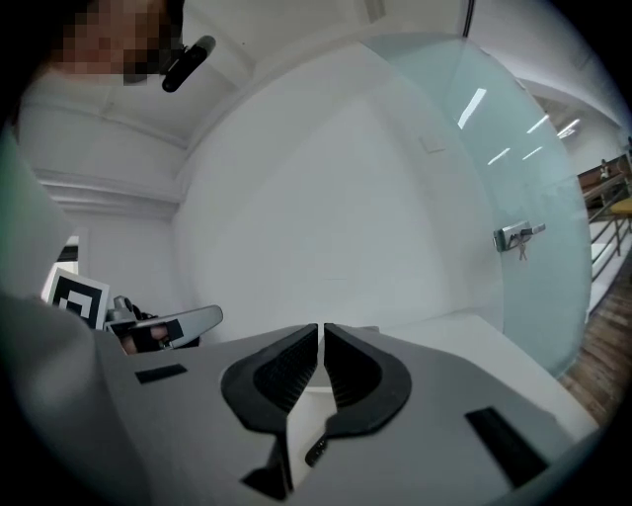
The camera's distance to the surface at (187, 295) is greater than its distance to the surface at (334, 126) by 57.5 cm.
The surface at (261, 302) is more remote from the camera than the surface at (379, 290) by 22.5 cm.
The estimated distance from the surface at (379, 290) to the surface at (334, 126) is 75.2 cm.
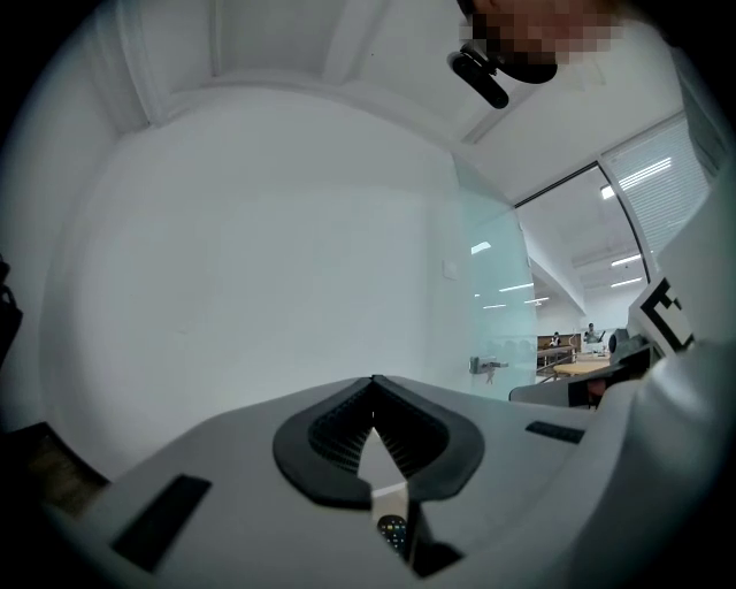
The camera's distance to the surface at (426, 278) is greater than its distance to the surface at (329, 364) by 19.8 cm.
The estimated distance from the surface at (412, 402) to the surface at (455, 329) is 79.5 cm.
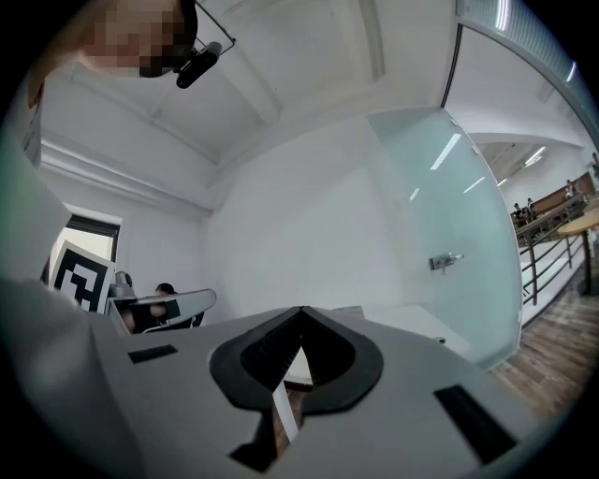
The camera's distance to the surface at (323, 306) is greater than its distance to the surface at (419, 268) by 21.5 cm.
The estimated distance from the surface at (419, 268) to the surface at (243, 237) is 149.8 cm.
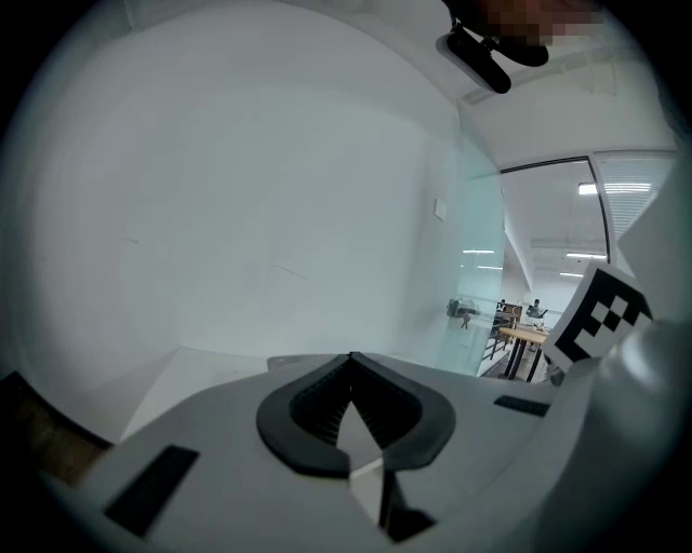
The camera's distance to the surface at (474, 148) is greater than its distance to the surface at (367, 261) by 18.6 cm.
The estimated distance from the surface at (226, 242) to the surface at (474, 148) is 135.6 cm.
